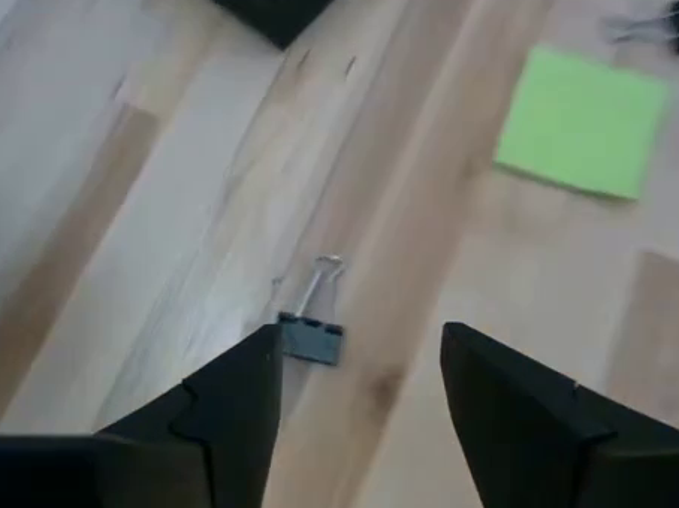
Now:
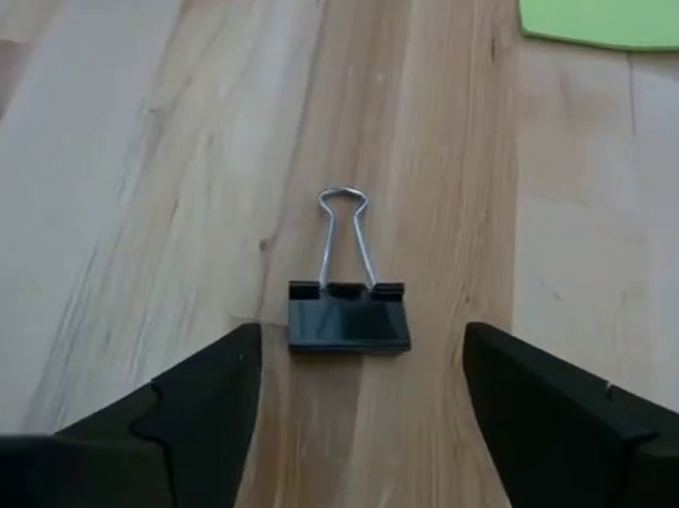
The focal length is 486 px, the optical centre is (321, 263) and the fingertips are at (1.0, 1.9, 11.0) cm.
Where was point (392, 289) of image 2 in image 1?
[338, 328]
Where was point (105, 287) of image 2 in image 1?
[179, 293]
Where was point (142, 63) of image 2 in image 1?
[229, 144]
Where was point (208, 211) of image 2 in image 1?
[247, 254]
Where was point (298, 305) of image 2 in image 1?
[279, 328]
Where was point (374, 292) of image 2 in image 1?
[327, 327]
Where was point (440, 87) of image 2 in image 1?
[418, 194]
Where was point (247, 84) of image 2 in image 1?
[289, 170]
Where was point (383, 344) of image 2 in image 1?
[324, 361]
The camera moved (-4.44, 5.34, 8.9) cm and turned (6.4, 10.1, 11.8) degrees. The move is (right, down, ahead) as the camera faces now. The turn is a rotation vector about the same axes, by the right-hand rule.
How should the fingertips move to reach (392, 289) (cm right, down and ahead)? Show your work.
Same point in image 1: (338, 328)
Lens distortion: small
With the camera's turn undone = (338, 328) rotated by (-6.4, -10.1, -11.8) degrees = (271, 389)
Shift in x = 271 - 392 = -121 px
Pixels from centre = 271 - 321 = -50 px
Depth = (focal length · move right - pixels from centre · move ahead) / shift = (486 · (-4.44) - (-50) · 8.9) / (-121) = (-2157.84 - (-445)) / (-121) = -1712.84 / (-121) = 14.2 cm
Right of the camera = (x - centre x) · depth / focal length = (392 - 321) · 14.2 / 486 = 2.1 cm
Down from the camera = (y - centre y) · depth / focal length = (289 - 263) · 14.2 / 486 = 0.8 cm
Offset = (right, down, depth) - fingertips = (2.1, 0.8, 14.2) - (1.0, 1.9, 11.0) = (1.1, -1.1, 3.2) cm
Between the fingers? no
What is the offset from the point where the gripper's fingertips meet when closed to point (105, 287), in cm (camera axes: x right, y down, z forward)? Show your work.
Same point in image 1: (179, 293)
Lens distortion: small
With the camera's turn undone = (179, 293) rotated by (-6.4, -10.1, -11.8) degrees = (93, 392)
Shift in y = 392 - 287 = 105 px
Pixels from centre = 392 - 263 = 129 px
Depth = (focal length · move down - pixels from centre · move ahead) / shift = (486 · 5.34 - 129 · 8.9) / 105 = (2595.24 - 1148.1) / 105 = 1447.14 / 105 = 13.8 cm
Right of the camera = (x - centre x) · depth / focal length = (105 - 321) · 13.8 / 486 = -6.1 cm
Down from the camera = (y - centre y) · depth / focal length = (287 - 263) · 13.8 / 486 = 0.7 cm
Offset = (right, down, depth) - fingertips = (-6.1, 0.7, 13.8) - (1.0, 1.9, 11.0) = (-7.1, -1.2, 2.8) cm
Between the fingers? no
